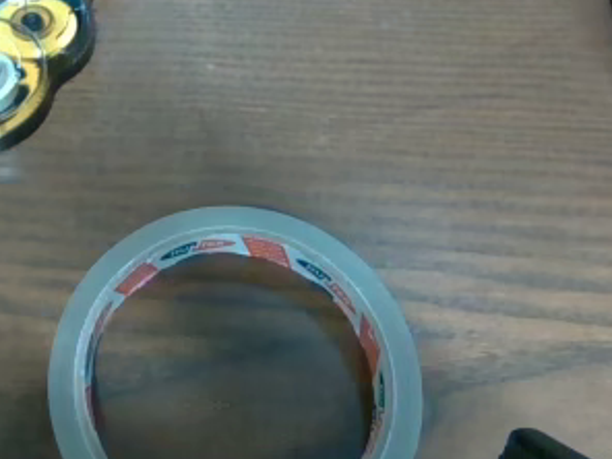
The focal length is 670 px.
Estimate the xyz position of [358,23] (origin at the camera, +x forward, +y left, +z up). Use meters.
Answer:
(0.246, -0.017, 0.073)

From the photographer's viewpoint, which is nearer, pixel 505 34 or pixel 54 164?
pixel 54 164

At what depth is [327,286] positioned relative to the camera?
191 mm

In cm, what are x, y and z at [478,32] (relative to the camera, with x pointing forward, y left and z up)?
(25.1, -5.9, 7.0)

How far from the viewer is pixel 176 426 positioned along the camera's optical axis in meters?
0.172

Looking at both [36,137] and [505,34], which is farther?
[505,34]

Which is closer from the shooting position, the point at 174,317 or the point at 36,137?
the point at 174,317

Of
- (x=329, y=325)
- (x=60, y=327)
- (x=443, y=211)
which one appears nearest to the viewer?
(x=60, y=327)

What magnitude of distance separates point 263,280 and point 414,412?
0.054 meters

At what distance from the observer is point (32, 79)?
8.13 inches

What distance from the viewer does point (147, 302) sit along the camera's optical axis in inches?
7.35

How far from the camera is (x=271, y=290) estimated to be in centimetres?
19.4

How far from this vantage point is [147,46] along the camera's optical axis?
23.0 cm

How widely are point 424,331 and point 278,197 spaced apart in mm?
58

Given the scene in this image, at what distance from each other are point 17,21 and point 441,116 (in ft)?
0.476

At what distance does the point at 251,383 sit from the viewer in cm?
18.1

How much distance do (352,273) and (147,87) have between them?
3.77 inches

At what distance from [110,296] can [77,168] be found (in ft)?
0.167

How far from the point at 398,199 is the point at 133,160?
8.3 centimetres

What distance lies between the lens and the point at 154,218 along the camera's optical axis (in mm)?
199

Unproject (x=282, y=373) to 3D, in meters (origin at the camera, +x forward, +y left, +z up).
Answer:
(0.183, 0.007, -0.039)

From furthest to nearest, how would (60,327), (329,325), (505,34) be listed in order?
(505,34)
(329,325)
(60,327)

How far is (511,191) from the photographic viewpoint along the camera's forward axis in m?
0.221
